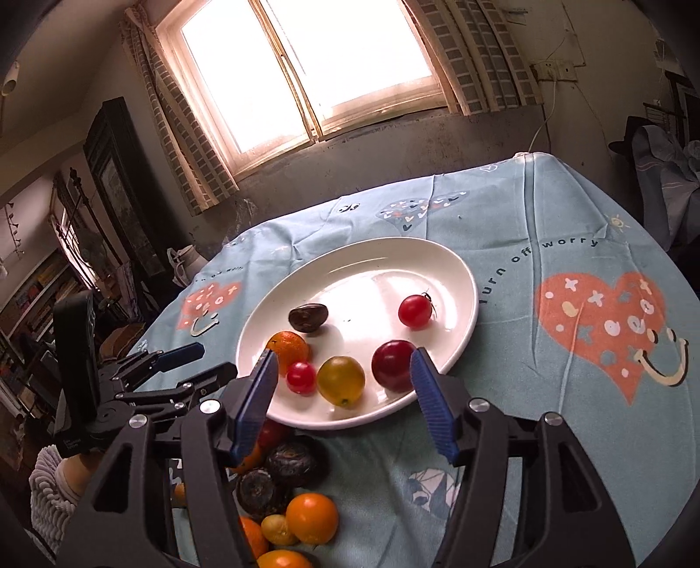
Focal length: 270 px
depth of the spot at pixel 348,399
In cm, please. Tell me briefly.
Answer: From the viewpoint of this photo, the spot at pixel 348,399 is 18.8 centimeters away.
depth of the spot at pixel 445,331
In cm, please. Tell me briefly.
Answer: From the viewpoint of this photo, the spot at pixel 445,331 is 22.3 centimeters away.
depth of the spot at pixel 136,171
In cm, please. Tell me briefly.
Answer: From the viewpoint of this photo, the spot at pixel 136,171 is 114.0 centimeters away.
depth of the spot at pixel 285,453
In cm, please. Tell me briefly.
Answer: From the viewpoint of this photo, the spot at pixel 285,453 is 16.7 centimeters away.
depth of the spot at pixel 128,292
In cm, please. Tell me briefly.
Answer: From the viewpoint of this photo, the spot at pixel 128,292 is 153.8 centimeters away.
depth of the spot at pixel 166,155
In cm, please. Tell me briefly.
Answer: From the viewpoint of this photo, the spot at pixel 166,155 is 94.2 centimeters away.
